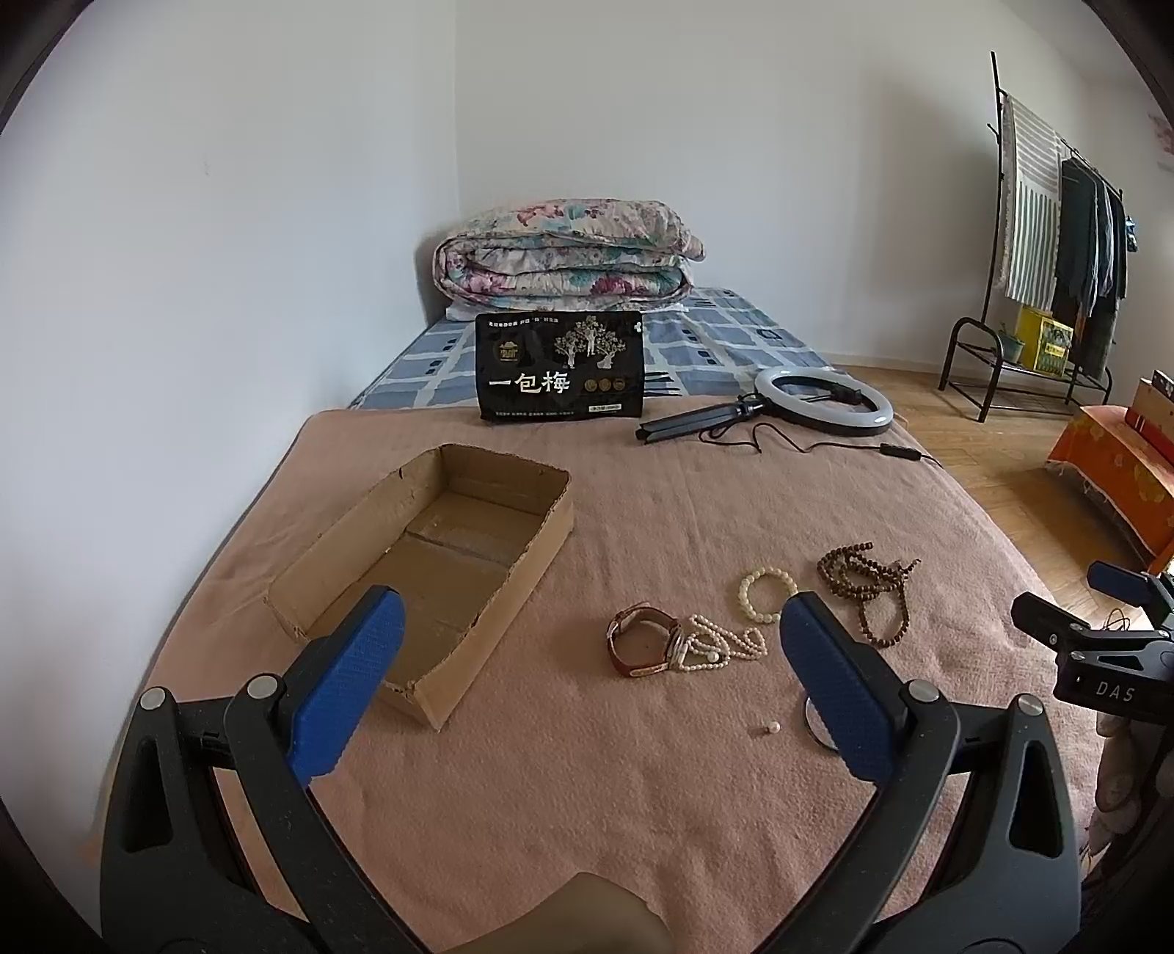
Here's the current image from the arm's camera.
Is the black snack bag @ (544, 365) skinnier than 300 mm? Reply YES or NO. YES.
To drag the black snack bag @ (544, 365) across to the cardboard box @ (467, 528), does it go up or down in the image? Down.
